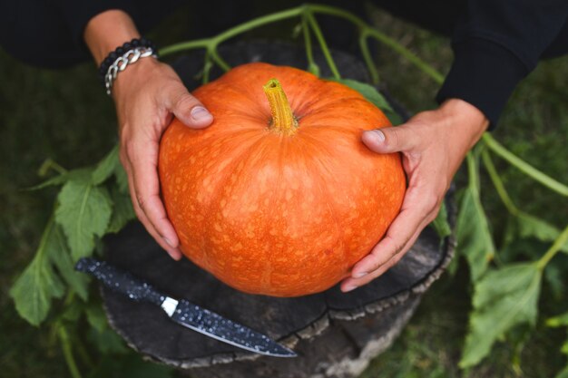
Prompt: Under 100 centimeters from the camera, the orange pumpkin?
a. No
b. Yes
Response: b.

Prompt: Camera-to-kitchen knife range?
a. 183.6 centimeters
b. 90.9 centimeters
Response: b.

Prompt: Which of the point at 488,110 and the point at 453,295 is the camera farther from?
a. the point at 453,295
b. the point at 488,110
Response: a.

